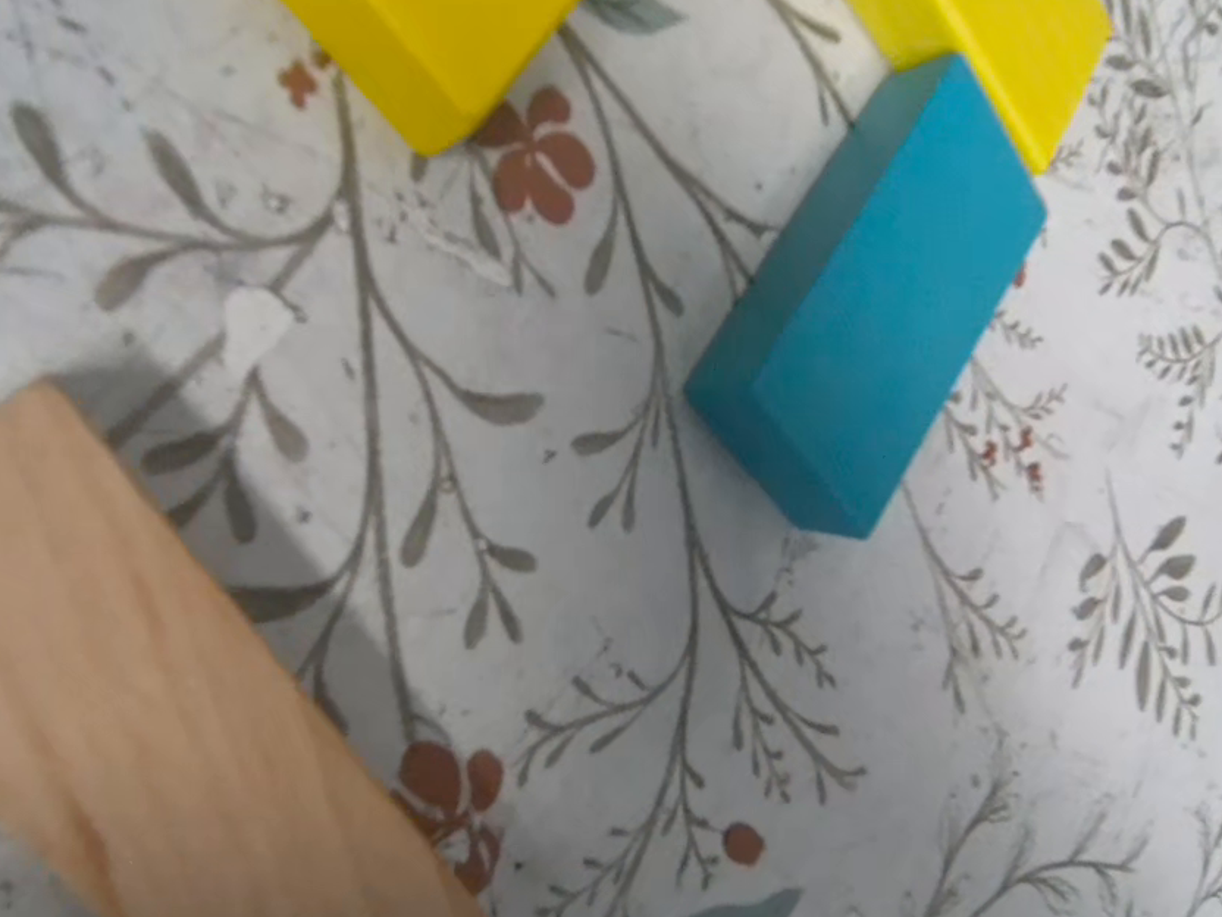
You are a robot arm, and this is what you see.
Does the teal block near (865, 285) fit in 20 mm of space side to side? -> no
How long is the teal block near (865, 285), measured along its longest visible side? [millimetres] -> ~63 mm
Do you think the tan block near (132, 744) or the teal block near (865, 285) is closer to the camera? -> the tan block
